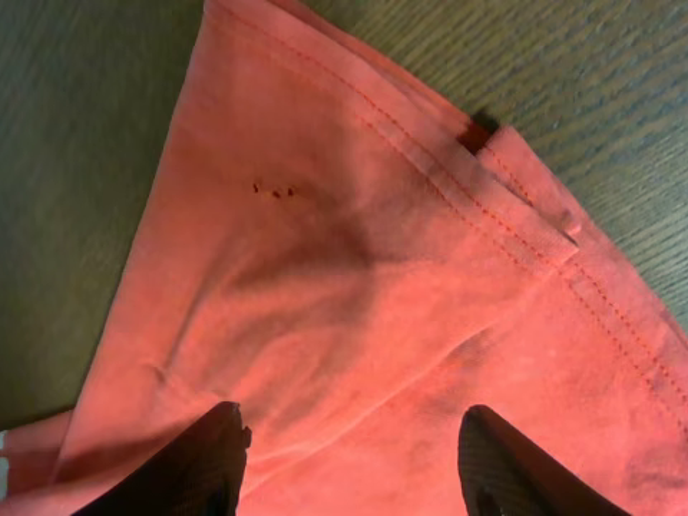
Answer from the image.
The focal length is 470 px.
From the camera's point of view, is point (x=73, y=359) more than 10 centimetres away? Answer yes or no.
yes

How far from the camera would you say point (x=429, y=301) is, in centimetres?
16.8 centimetres

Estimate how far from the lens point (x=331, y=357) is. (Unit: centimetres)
19.0 centimetres

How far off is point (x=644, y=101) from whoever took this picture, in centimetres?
12.7 centimetres

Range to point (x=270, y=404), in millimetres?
209 millimetres

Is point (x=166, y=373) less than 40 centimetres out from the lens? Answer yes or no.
yes

